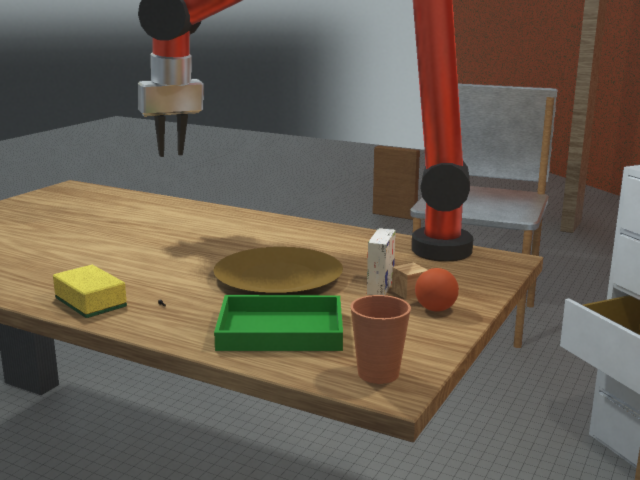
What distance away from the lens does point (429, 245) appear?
1414mm

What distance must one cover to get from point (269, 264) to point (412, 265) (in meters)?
0.266

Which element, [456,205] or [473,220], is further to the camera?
[473,220]

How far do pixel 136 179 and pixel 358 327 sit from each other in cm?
420.6

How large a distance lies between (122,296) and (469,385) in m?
1.540

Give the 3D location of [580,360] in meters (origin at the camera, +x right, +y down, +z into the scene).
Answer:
(0.883, 0.409, 2.648)

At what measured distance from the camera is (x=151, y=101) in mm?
1421

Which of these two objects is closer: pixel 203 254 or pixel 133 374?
pixel 203 254

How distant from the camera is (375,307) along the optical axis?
1.024 m

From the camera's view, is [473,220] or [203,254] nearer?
[203,254]

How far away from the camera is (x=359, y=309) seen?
3.321ft

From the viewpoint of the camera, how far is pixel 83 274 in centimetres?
123.9

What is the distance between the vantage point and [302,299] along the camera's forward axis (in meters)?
1.191

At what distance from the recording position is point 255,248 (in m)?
1.428

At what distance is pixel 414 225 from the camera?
2.736m

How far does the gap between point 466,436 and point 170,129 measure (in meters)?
4.913

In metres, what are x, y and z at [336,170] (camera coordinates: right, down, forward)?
(0.110, -0.464, 5.219)
